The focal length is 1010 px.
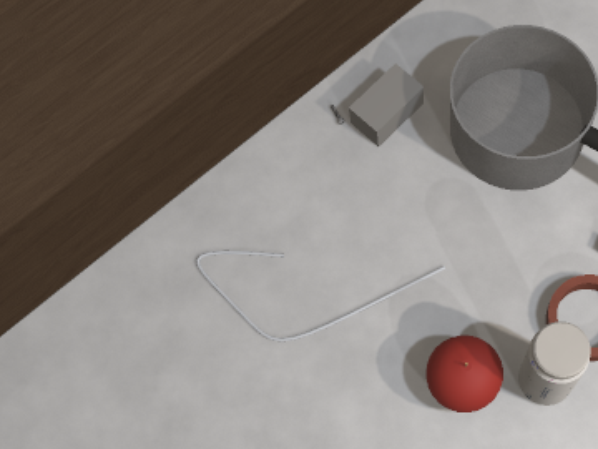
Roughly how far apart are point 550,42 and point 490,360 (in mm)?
388

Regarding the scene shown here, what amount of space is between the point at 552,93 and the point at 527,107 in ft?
0.12

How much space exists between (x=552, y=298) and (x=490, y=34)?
31.3 centimetres

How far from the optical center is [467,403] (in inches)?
41.40

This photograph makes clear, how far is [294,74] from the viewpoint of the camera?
212.0 centimetres

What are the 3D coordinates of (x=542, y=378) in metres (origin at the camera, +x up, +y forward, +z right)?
(-0.154, 0.990, 0.244)

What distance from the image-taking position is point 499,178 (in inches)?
46.18

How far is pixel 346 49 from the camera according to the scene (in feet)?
6.98

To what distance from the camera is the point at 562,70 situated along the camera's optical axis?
1207 mm

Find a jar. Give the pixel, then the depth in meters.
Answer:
(553,363), 0.973 meters

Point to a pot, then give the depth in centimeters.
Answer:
[540,113], 122.2 centimeters

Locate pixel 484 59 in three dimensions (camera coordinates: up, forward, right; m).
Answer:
(0.198, 1.210, 0.222)

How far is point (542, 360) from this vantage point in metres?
0.97

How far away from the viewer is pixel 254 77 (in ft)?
6.98

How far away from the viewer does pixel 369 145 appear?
1.24 metres

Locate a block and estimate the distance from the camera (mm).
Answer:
(386,105), 1207 mm
